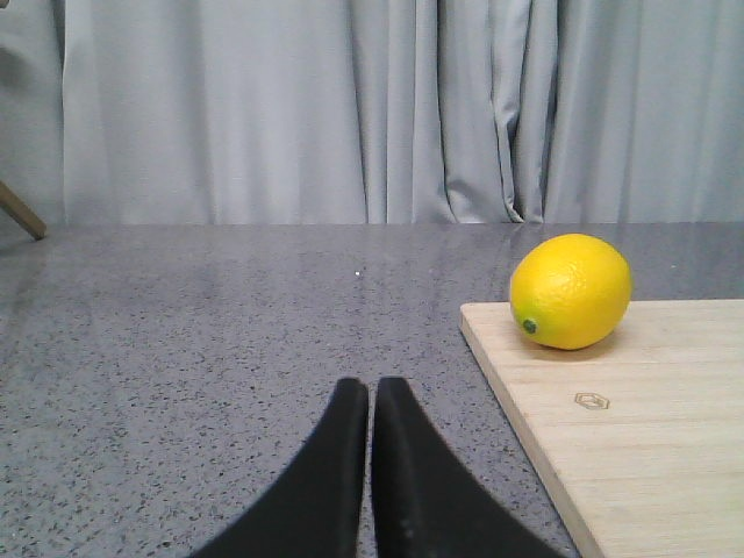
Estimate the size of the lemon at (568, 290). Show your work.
True span ~ 6.9 cm
Endpoints: (511, 279), (628, 302)
Span in the image = sqrt((628 - 511)**2 + (302 - 279)**2) = 119 px
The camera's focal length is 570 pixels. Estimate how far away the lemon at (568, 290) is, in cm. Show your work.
Depth = focal length * true span / span in the image = 570 * 6.9 / 119 = 33.1 cm
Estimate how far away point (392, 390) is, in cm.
10.6
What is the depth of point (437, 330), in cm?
42.7
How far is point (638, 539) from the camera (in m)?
0.212
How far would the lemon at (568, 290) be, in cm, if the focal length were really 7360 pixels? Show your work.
Depth = focal length * true span / span in the image = 7360 * 6.9 / 119 = 426.8 cm
